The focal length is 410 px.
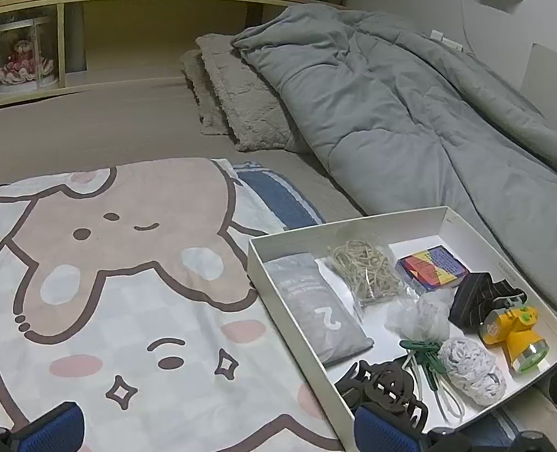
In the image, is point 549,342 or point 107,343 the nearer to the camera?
point 107,343

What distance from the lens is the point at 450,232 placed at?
562 millimetres

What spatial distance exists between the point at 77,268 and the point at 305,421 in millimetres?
301

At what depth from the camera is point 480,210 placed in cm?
54.4

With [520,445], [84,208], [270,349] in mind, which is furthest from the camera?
[84,208]

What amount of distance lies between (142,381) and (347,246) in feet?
0.937

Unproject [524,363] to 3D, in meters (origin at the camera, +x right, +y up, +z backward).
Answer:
(0.273, -0.130, -0.370)

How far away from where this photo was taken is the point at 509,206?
1.696 ft

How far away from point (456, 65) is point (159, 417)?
2.942 feet

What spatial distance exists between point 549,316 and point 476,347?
14.7 cm

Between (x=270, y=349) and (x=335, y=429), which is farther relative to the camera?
(x=270, y=349)

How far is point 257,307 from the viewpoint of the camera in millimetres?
427

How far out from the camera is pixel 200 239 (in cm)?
50.9

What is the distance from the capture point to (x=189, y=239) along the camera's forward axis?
1.662 ft

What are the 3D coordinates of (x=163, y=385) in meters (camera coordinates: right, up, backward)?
(-0.098, -0.136, -0.323)

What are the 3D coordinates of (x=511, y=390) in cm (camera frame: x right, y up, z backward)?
(26.2, -16.1, -37.1)

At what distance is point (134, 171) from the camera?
611 mm

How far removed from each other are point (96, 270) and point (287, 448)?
0.288m

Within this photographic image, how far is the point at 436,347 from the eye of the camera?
0.377 metres

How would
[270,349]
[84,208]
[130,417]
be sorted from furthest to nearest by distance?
[84,208]
[270,349]
[130,417]

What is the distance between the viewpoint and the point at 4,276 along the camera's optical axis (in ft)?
1.273

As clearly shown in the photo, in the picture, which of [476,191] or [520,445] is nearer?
[520,445]

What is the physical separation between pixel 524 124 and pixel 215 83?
2.192ft
